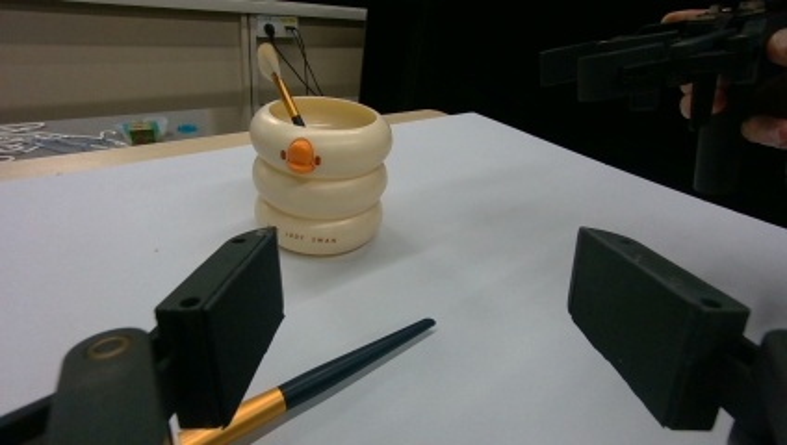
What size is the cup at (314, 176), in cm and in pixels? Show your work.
True span ≈ 9.7 cm
Edges: (253, 176), (387, 176)
Span in pixels = 387 − 253 = 134 px
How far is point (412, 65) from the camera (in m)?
1.47
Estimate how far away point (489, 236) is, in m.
0.37
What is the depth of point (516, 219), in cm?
40.4
